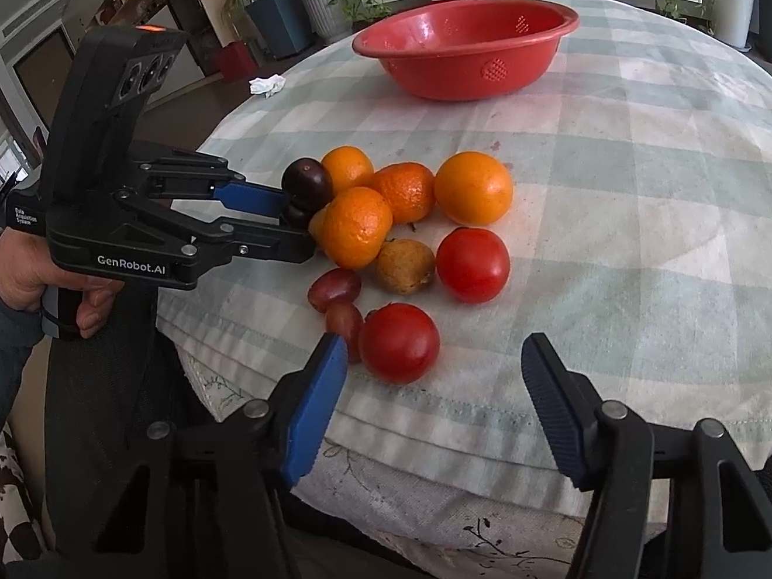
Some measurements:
[INFO] the red perforated bowl at (467, 49) distance from viewpoint: 199 mm.
[INFO] width (the tomato at (474, 265)): 31 mm.
